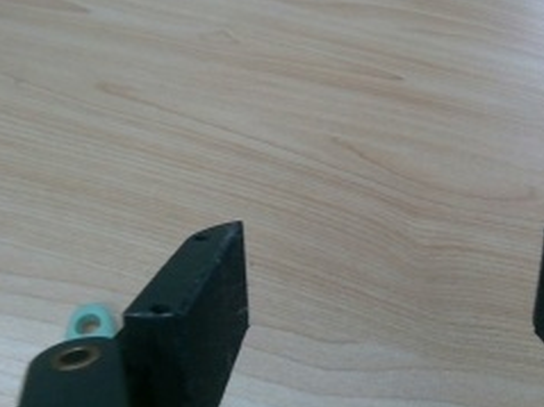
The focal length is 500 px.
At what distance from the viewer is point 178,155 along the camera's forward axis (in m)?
0.228

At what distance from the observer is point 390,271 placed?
0.191m

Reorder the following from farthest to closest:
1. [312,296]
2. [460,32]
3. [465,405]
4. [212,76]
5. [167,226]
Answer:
[460,32] > [212,76] > [167,226] > [312,296] > [465,405]

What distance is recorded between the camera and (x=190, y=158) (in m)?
0.227

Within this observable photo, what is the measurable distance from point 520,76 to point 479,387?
0.610 feet

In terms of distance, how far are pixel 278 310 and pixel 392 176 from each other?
83mm

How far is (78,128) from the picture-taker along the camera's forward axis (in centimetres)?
23.8

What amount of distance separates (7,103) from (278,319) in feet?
0.541

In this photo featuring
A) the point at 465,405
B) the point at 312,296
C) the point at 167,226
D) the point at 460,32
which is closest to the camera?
the point at 465,405

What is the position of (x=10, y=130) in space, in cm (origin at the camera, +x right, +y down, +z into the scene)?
(-11.3, -3.1, 23.8)

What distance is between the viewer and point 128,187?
0.713ft

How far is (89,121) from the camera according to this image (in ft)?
0.791

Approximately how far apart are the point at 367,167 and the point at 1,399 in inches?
6.32

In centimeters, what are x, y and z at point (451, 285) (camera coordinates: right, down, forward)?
(7.1, 3.2, 18.6)

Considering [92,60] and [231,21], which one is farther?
[231,21]

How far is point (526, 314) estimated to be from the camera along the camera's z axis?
0.178 metres

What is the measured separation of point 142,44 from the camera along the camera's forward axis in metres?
0.277

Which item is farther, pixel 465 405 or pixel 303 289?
pixel 303 289

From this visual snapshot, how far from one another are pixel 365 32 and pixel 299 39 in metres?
0.040

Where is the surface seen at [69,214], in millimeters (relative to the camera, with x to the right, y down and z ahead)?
(-78, 5, 209)

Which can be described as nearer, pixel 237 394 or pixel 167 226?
pixel 237 394

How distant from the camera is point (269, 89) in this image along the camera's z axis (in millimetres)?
255

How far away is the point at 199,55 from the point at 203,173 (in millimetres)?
82
